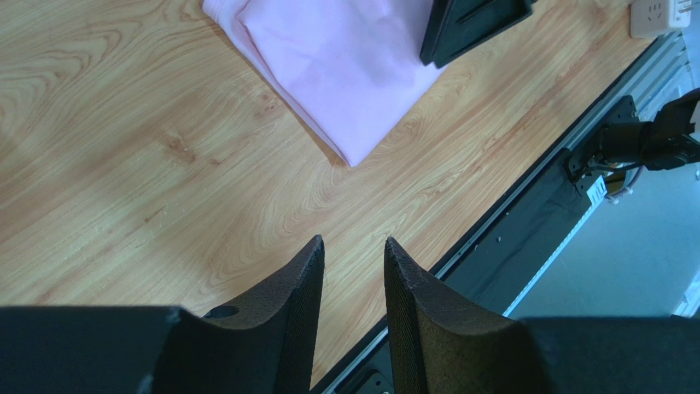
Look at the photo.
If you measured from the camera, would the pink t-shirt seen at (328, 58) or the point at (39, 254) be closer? the point at (39, 254)
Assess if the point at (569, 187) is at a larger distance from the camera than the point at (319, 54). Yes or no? yes
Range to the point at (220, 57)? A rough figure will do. 322 mm
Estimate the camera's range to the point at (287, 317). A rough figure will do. 71 mm
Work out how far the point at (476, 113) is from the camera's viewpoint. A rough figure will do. 463 mm
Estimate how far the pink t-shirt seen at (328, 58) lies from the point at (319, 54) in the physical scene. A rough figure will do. 10 mm
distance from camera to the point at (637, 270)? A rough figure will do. 674 mm
